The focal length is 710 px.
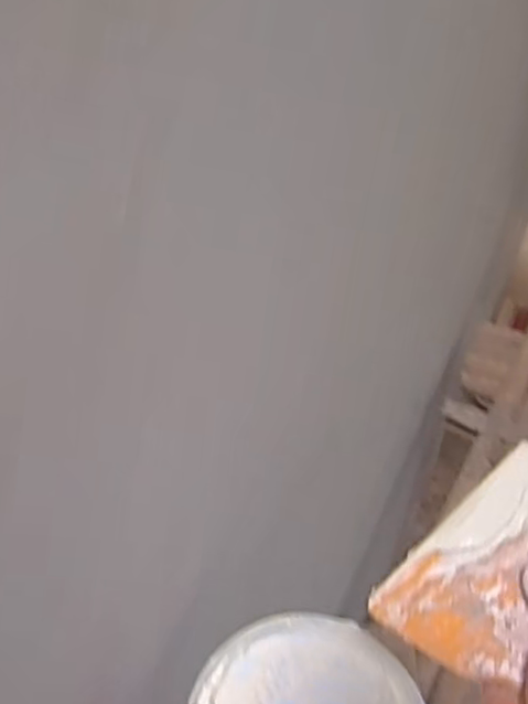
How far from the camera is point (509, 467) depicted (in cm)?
49.0

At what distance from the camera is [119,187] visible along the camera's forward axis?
317 millimetres

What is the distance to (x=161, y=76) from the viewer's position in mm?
317

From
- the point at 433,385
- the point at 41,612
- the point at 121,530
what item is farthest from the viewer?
the point at 433,385

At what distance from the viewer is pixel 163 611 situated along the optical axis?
0.501 meters

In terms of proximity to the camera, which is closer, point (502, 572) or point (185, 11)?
point (185, 11)

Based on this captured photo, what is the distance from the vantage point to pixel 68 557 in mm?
371

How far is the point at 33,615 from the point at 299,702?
258 millimetres

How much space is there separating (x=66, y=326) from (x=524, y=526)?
331 millimetres

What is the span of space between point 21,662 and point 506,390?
165.0 cm

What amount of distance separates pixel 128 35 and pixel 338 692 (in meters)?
0.472

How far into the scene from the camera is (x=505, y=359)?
1887 millimetres

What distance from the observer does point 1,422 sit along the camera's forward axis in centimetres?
29.8

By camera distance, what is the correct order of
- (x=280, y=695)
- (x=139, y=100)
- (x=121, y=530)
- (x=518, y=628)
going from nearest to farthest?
(x=139, y=100) < (x=121, y=530) < (x=518, y=628) < (x=280, y=695)

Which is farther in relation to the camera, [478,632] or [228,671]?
[228,671]

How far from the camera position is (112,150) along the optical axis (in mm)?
306

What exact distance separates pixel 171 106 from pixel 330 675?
0.431 meters

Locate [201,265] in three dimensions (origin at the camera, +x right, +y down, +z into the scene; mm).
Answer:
(-34, -46, 388)

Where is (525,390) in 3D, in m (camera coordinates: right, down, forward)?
(0.657, 0.100, 1.818)

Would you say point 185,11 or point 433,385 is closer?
point 185,11

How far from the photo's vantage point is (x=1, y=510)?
12.31 inches

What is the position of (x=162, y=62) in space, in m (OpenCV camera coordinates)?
(-0.044, -0.124, 0.315)

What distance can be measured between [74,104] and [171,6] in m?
0.070
